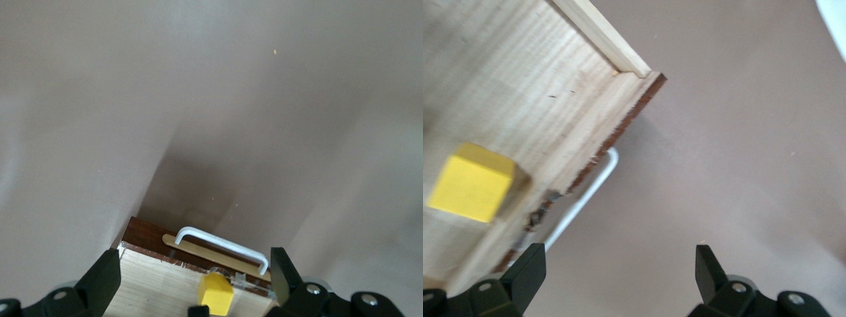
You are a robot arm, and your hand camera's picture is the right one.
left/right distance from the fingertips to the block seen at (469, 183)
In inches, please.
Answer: 5.0 inches left to line up with the block seen at (469, 183).
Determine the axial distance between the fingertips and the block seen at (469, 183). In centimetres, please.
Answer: 4.8 centimetres more.
